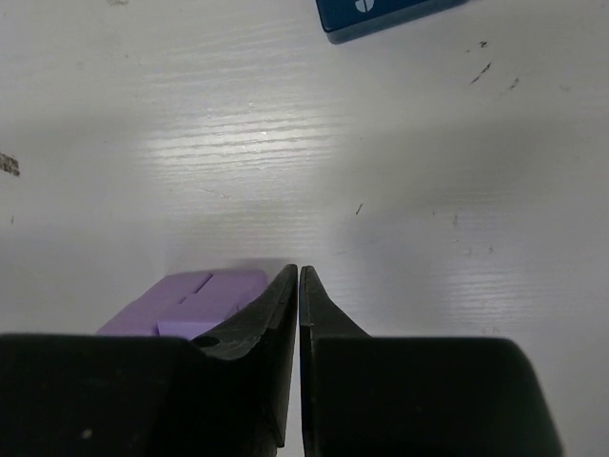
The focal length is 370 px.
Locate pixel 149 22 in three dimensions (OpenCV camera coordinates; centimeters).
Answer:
(-7.7, -9.6, 17.4)

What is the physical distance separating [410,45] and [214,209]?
0.123 meters

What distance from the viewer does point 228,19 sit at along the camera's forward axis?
6.65 inches

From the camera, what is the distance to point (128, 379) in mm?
31

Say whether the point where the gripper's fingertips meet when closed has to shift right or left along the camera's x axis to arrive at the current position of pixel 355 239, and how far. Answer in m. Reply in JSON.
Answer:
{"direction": "right", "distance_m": 0.028}

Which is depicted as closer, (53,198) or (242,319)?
(242,319)

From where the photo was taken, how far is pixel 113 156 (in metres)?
0.197

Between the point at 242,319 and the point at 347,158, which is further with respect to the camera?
the point at 347,158

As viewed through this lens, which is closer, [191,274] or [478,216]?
[478,216]

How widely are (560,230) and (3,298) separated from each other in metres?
0.325

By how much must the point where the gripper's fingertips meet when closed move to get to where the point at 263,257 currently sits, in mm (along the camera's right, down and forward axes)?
(-21, -2, 52)

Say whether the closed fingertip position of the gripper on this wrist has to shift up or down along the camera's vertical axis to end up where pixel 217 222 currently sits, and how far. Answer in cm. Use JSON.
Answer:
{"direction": "up", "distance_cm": 2.1}

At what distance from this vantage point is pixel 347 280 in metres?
0.198

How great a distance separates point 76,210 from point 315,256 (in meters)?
0.138

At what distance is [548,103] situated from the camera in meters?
0.160

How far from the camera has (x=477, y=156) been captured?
0.171m

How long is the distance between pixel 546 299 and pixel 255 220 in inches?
6.02

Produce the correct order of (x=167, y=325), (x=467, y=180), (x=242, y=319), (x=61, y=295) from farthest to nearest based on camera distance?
(x=61, y=295)
(x=467, y=180)
(x=167, y=325)
(x=242, y=319)

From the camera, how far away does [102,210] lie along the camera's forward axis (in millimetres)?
207

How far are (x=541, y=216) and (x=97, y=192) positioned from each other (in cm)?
22.9

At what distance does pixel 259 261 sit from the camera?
20.3cm

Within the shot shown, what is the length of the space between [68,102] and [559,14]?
0.762 feet

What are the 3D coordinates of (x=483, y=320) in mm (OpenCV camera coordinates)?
(89, 49, 194)

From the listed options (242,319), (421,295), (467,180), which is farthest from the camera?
(421,295)

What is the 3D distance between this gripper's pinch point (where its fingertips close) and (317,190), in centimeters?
5.3

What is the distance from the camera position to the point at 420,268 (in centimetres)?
19.1

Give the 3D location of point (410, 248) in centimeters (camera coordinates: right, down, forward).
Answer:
(4.9, 1.1, 18.8)
